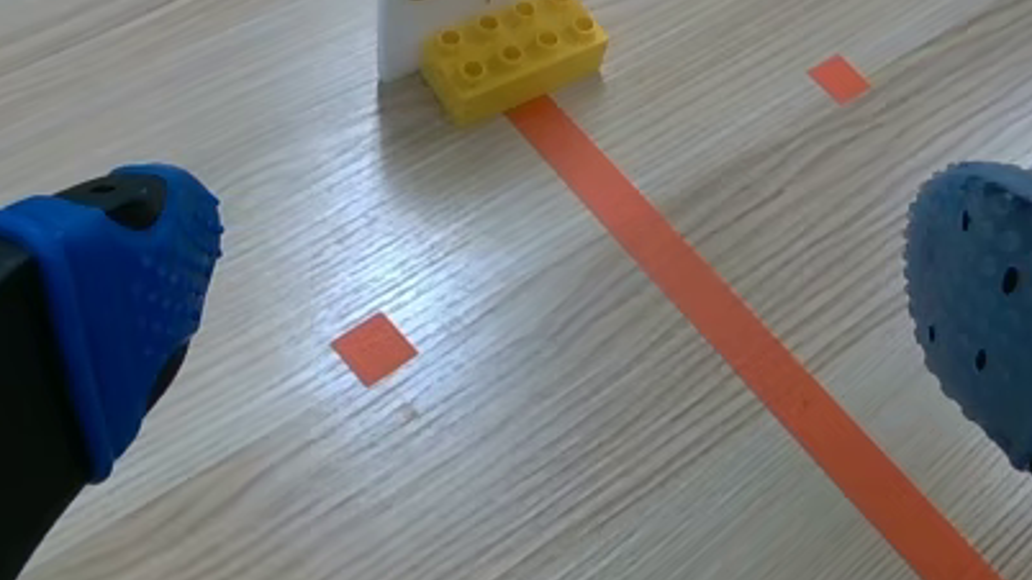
What width must the gripper clear to close on the yellow toy brick located at (x=494, y=60)? Round it. Don't use digits. -> Three centimetres.
How long does the yellow toy brick located at (x=494, y=60) measure from end to end? Round it. Don't use digits. -> Seven centimetres.
